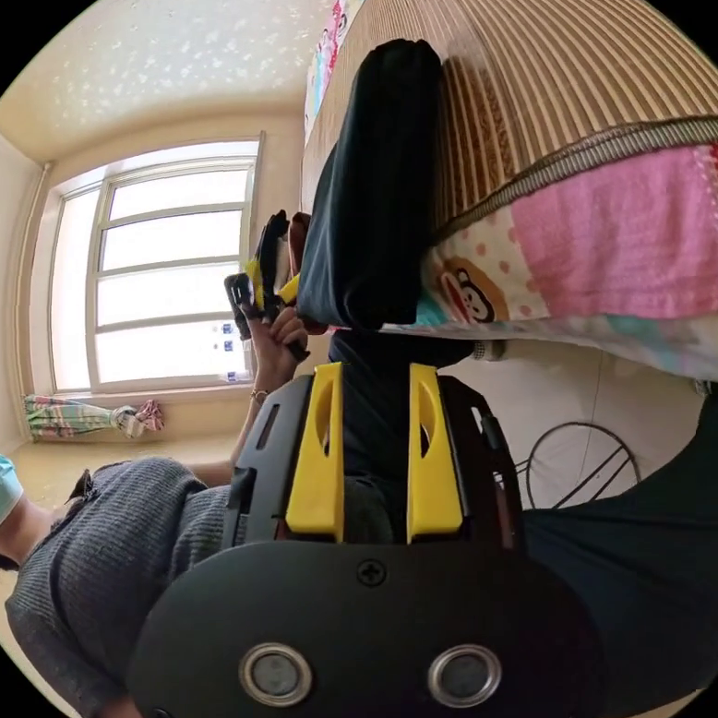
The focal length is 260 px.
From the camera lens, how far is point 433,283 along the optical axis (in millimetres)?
272

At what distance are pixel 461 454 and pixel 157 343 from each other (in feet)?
8.402

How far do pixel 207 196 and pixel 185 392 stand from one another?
1.734m

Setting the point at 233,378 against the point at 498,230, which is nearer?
the point at 498,230

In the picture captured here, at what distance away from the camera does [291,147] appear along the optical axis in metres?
1.777

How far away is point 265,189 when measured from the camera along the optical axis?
1799 mm

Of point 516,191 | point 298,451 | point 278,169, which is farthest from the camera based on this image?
point 278,169

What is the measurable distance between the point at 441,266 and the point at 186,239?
2.462 m

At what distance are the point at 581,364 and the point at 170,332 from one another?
268.9 centimetres

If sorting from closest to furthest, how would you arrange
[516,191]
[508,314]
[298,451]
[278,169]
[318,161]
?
[298,451], [516,191], [508,314], [318,161], [278,169]

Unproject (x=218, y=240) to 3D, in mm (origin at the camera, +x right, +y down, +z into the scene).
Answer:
(-1205, -1016, 1923)

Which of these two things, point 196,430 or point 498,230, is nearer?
point 498,230

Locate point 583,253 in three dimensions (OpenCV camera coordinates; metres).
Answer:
(0.133, -0.066, 0.112)

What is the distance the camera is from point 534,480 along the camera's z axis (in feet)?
2.821

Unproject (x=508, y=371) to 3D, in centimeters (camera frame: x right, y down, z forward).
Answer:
(65.0, 4.9, 101.3)

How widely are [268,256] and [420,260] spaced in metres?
0.949

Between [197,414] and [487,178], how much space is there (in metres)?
2.298

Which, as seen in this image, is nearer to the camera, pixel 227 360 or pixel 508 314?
pixel 508 314

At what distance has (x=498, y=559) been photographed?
0.041m

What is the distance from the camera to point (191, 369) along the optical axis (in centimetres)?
196.4

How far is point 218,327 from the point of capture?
6.463ft

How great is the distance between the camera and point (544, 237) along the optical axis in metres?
0.132

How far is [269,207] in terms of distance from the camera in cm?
182.3
